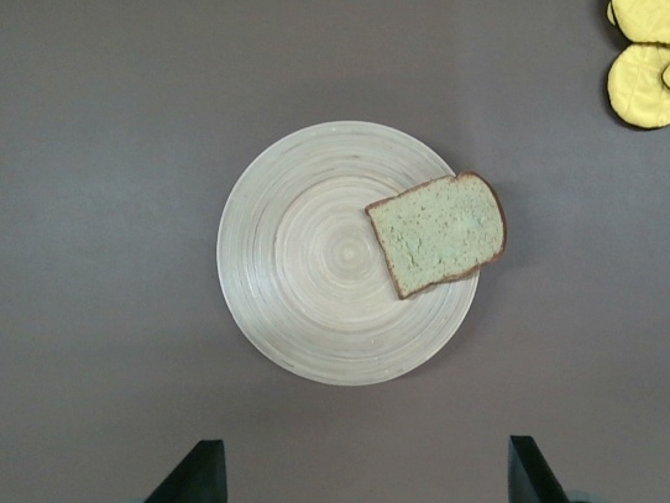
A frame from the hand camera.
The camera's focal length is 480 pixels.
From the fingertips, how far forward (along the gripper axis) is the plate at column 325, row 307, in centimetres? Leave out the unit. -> 41
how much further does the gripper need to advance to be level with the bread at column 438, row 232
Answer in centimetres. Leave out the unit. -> 37
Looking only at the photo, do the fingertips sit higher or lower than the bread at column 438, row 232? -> lower
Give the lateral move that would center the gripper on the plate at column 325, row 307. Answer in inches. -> left: 3
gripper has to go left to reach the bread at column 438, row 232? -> no
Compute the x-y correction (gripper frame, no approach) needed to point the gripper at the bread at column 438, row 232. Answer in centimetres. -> right: 5 / up: 7
